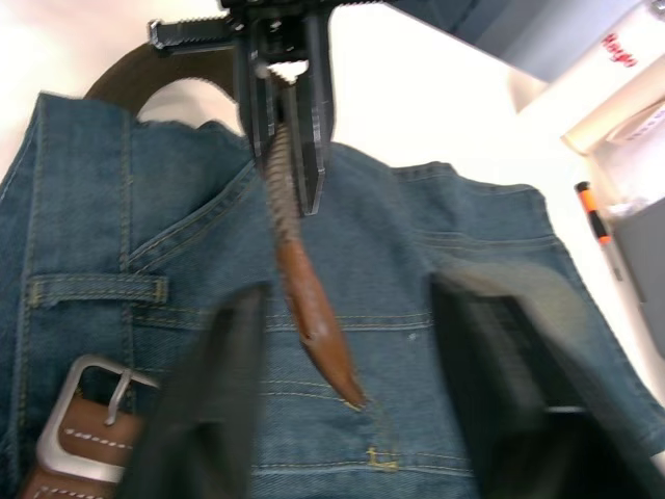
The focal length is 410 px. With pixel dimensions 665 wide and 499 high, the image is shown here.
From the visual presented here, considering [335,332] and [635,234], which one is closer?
[335,332]

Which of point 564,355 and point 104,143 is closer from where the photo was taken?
point 564,355

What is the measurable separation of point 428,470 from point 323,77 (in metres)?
0.208

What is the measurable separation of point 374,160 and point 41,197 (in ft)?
0.784

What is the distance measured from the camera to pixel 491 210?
0.401 m

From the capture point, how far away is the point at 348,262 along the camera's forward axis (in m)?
0.281

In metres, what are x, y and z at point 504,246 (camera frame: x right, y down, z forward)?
(0.161, 0.001, 0.379)

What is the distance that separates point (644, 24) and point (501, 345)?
551mm

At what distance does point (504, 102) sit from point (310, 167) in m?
0.517

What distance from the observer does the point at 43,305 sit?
0.559 ft

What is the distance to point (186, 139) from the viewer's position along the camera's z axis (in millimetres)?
254

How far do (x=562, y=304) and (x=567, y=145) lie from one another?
32.5 centimetres

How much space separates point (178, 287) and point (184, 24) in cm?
12.2

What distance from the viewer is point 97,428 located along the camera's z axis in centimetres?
15.0

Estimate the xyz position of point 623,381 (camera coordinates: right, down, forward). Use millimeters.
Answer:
(262, 121, 361)

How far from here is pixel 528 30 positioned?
2.632 feet

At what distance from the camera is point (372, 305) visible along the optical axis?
27.0cm

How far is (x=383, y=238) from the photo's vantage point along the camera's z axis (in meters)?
0.306

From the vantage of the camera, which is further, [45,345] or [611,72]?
[611,72]

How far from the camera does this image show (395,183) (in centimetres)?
34.7

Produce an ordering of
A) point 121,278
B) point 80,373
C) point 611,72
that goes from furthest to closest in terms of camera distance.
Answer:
point 611,72
point 121,278
point 80,373

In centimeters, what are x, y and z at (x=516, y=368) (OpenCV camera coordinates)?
(2.9, 1.9, 6.3)

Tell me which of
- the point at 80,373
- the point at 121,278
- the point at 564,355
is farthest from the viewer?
the point at 121,278
